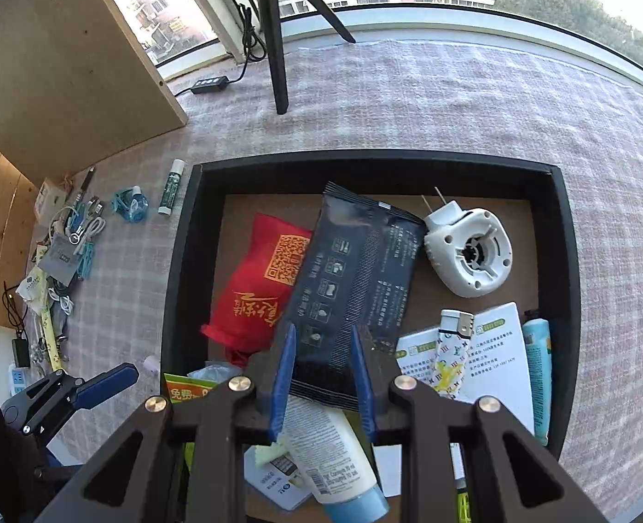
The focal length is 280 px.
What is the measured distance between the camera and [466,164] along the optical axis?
0.182 metres

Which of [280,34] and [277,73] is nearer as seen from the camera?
[280,34]

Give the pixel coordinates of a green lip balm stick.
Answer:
(170,193)

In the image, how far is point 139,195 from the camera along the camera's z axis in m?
0.301

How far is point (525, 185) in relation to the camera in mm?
188

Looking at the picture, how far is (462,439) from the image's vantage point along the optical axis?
63mm

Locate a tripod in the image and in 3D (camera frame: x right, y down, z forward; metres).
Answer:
(275, 41), at (-0.046, -0.218, 0.218)

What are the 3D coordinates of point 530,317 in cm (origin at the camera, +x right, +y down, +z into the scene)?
(16.5, 4.5, 17.7)

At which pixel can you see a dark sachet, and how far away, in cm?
(358, 272), 18.0 cm

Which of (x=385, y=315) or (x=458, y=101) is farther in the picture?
(x=458, y=101)

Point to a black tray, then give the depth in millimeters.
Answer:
[174, 299], 201 millimeters

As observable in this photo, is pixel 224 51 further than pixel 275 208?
Yes

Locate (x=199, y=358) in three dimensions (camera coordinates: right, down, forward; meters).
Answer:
(-0.108, 0.086, 0.224)

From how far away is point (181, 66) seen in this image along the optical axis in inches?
13.70

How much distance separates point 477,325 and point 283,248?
0.144 meters

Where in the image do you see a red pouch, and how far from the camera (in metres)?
[257, 290], 0.188 metres

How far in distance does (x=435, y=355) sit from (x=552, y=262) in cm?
12.6

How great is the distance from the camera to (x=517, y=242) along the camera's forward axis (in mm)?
203

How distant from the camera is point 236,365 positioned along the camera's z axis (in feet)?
0.675

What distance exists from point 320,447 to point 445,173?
0.703 feet

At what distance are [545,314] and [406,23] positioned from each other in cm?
38.5

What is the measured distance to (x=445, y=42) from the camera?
265 mm
